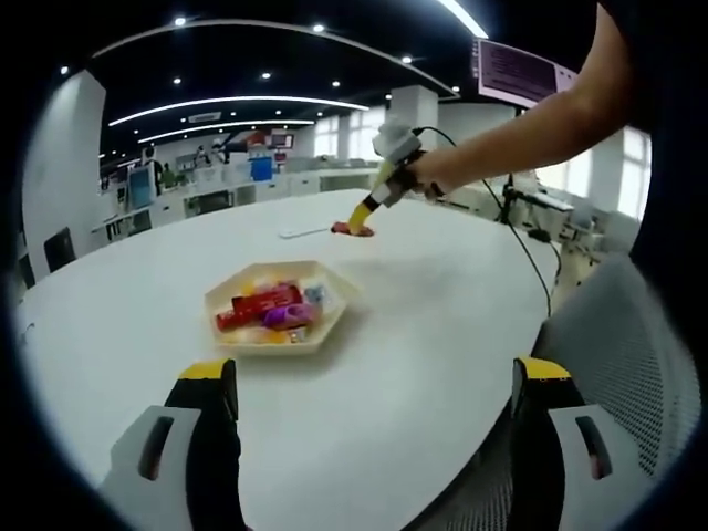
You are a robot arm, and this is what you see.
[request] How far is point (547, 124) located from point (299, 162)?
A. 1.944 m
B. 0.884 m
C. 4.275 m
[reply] C.
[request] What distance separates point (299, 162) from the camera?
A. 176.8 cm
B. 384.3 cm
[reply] B.
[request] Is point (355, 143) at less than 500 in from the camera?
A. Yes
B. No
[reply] A.
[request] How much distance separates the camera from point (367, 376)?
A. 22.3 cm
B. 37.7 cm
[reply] A.
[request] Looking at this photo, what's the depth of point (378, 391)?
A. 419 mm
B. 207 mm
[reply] B.
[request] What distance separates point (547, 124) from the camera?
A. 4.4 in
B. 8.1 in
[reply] B.
